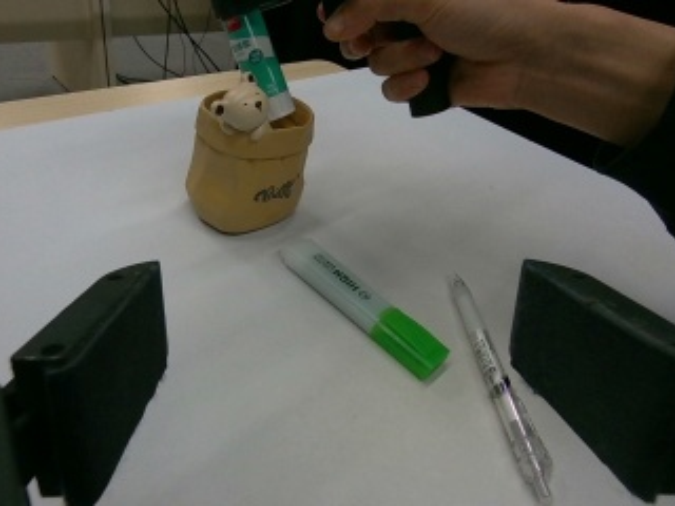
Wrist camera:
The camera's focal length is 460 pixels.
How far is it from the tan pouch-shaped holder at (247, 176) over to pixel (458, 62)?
They're about 14.0 centimeters apart.
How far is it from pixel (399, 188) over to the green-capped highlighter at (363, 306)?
They're about 17.5 centimeters apart.
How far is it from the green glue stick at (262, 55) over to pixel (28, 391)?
They're about 25.4 centimeters apart.
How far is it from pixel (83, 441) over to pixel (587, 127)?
They're about 27.3 centimeters apart.
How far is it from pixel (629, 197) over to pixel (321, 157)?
They're about 33.2 centimeters apart.
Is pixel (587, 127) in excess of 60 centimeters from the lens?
No
